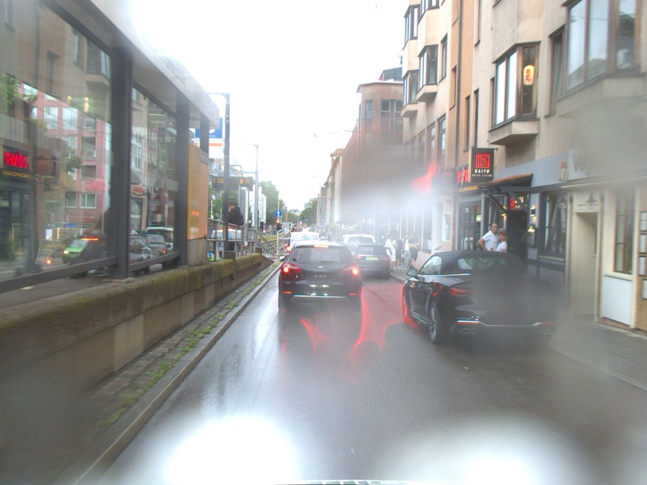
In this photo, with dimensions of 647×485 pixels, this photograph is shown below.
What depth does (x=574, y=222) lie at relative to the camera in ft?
45.5

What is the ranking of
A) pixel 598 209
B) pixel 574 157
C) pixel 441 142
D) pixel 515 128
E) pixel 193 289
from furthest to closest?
pixel 441 142
pixel 515 128
pixel 574 157
pixel 598 209
pixel 193 289

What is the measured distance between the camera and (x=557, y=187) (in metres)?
14.9

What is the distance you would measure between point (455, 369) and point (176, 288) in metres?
4.04

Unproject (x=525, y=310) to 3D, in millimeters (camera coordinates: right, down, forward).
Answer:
(2908, 933, 9395)

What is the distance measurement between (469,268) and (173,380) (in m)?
5.03

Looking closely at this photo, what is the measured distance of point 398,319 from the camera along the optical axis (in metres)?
13.1

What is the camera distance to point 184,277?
379 inches

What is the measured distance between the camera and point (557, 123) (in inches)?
594

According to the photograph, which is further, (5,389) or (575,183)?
(575,183)

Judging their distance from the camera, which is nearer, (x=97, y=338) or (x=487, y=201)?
(x=97, y=338)

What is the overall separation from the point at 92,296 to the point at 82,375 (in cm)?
64

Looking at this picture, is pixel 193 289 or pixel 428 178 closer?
pixel 193 289

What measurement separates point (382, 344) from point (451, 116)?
18.1 meters

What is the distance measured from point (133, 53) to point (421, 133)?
90.2 ft

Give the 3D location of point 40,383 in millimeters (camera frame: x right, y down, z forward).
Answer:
(-2038, 972, 4712)

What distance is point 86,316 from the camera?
17.8 feet

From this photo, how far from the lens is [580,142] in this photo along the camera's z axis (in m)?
13.7

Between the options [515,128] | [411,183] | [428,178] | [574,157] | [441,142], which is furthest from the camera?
[411,183]

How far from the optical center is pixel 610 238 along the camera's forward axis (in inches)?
486

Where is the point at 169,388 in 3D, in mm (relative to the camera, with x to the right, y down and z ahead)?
(-1523, 1372, 6460)

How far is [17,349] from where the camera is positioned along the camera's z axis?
13.4 feet

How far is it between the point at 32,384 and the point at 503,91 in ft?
52.2
